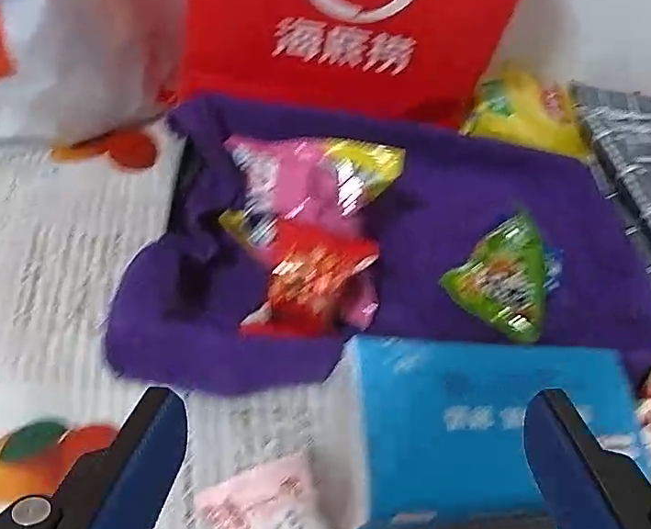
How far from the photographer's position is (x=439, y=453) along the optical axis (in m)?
0.224

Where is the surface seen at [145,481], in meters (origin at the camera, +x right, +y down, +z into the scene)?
(-0.032, 0.038, 0.091)

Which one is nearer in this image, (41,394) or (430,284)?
(41,394)

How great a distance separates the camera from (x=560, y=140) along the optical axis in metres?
0.471

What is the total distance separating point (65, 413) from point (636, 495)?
0.260 m

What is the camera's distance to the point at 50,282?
303 millimetres

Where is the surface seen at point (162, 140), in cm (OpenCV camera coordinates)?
(-12.3, -9.3, 40.7)

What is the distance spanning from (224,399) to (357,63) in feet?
0.814

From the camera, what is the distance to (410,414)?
233 millimetres

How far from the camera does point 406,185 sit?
422mm

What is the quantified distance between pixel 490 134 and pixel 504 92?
5.1cm

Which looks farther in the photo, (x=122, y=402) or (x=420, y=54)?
(x=420, y=54)

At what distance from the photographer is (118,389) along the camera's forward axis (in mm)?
273

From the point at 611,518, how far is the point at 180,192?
30.9cm

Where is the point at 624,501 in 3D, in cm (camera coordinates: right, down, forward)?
(4.5, 3.7, 7.2)

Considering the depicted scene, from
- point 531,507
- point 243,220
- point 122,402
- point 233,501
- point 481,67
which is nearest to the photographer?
point 531,507

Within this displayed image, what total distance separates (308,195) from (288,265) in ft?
0.136

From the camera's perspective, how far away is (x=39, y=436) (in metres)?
0.245

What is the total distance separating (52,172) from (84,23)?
0.350 feet

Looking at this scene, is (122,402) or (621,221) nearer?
(122,402)

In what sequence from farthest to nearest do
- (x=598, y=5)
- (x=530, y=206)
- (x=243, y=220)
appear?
(x=598, y=5), (x=530, y=206), (x=243, y=220)

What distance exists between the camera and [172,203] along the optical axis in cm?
32.0

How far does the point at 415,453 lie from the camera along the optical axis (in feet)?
0.730
